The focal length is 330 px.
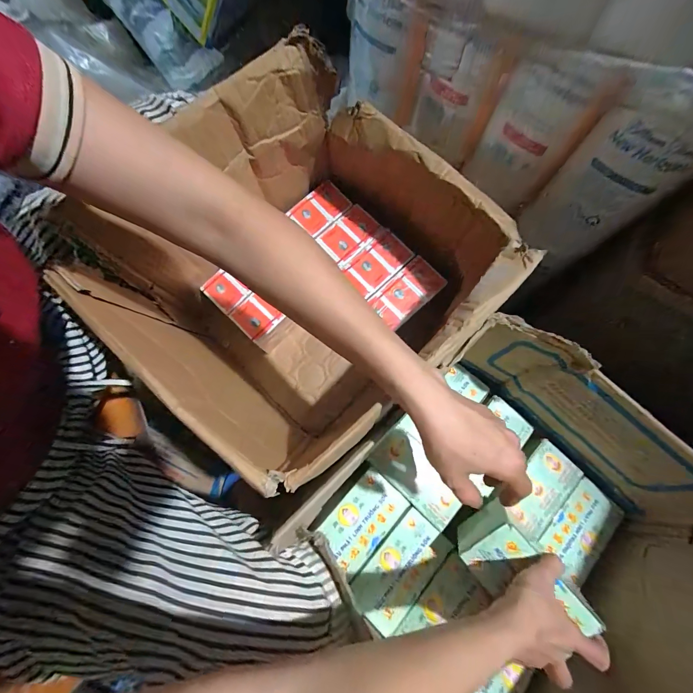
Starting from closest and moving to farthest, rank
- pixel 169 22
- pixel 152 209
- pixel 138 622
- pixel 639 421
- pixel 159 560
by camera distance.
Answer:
pixel 152 209 < pixel 138 622 < pixel 159 560 < pixel 639 421 < pixel 169 22

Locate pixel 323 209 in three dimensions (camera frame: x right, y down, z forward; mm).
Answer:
(-37, -223, 539)

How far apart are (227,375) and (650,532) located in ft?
1.987

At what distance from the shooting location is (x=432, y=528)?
445 mm

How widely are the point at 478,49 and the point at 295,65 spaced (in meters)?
0.198

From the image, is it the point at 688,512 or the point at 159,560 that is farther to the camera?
the point at 688,512

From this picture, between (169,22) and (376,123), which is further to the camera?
(169,22)

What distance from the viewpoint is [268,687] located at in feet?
0.619

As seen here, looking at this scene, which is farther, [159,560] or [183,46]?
[183,46]

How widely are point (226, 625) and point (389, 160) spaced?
0.502 m

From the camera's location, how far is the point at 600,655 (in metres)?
0.323

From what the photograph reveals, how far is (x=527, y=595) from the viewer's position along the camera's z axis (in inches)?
11.59

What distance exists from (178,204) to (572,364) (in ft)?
1.375

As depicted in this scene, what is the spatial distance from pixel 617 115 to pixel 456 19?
17.7 centimetres

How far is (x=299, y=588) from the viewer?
0.297m

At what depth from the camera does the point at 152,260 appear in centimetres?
40.5

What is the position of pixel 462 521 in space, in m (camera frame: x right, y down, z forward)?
(0.156, 0.236, 0.448)

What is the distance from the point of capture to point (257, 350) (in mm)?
563

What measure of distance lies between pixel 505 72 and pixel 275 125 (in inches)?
10.35

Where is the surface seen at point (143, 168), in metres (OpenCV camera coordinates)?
(-0.132, -0.116, 0.216)

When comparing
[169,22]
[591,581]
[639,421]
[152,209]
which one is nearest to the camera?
[152,209]

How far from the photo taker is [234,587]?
28.5cm

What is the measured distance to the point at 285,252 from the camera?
10.10 inches
